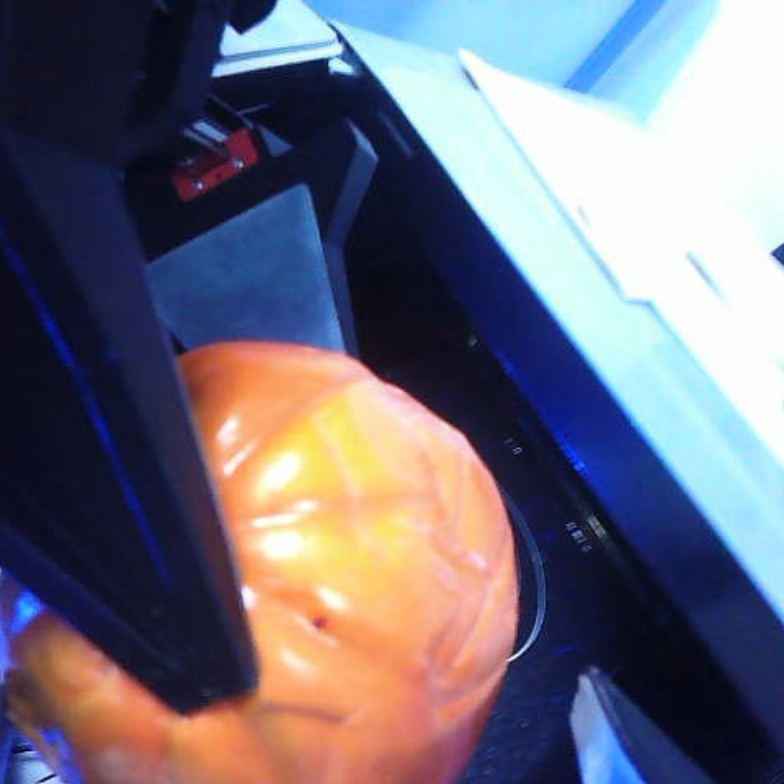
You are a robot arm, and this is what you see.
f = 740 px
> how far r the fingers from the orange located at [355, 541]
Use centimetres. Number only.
2.2
